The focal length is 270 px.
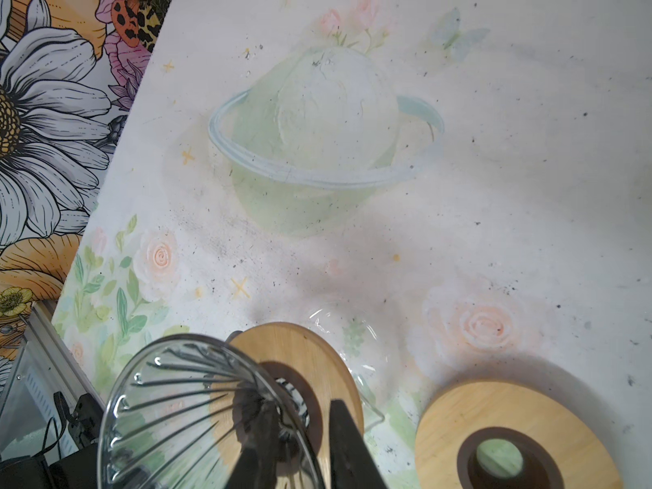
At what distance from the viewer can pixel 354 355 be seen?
0.263 meters

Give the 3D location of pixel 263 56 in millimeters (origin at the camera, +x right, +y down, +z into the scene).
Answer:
(-77, -209, 332)

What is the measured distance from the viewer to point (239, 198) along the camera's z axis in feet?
1.067

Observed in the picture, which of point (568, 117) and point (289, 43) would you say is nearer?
point (568, 117)

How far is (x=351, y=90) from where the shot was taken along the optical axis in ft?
0.953

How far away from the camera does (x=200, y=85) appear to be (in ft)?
1.189

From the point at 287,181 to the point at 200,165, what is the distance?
0.134 meters

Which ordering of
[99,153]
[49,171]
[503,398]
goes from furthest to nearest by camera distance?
[99,153] > [49,171] > [503,398]

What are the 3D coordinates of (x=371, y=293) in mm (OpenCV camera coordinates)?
(41, 44, 264)

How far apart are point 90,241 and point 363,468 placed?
20.91 inches

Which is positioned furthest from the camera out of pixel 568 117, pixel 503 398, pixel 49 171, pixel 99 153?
pixel 99 153

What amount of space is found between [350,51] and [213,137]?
0.187m

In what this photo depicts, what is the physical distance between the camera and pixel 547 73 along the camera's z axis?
23.7 cm

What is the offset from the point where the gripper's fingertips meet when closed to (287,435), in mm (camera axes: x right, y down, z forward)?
(-5, 10, 5)

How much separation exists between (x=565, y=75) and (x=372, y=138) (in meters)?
0.146

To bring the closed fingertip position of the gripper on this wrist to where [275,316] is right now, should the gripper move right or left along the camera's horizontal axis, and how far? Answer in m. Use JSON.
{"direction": "left", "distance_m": 0.047}

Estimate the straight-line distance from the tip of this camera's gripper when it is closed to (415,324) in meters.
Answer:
0.180

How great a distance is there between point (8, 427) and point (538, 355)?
851 millimetres

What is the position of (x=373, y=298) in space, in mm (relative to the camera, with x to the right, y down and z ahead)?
(44, 49, 263)

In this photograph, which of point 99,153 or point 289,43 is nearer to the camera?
point 289,43

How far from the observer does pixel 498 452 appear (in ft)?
0.719

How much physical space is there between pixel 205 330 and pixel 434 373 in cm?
25.8

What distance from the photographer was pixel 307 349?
15.1 cm

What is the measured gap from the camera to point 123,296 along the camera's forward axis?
37.9 centimetres

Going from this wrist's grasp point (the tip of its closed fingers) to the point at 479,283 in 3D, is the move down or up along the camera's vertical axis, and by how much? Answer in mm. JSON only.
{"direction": "up", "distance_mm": 25}

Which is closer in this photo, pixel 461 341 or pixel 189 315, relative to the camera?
pixel 461 341

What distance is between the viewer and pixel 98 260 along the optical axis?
40.5cm
